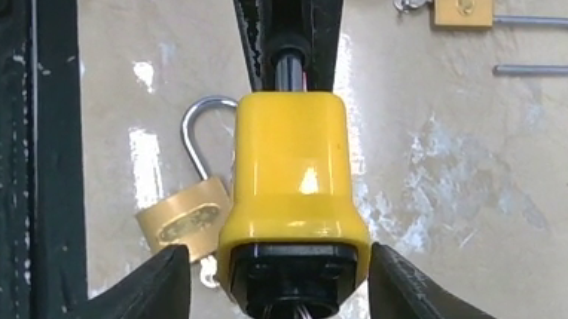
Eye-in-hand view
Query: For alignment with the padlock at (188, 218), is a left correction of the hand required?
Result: yes
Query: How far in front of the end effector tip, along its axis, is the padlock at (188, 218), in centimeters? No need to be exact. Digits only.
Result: 17
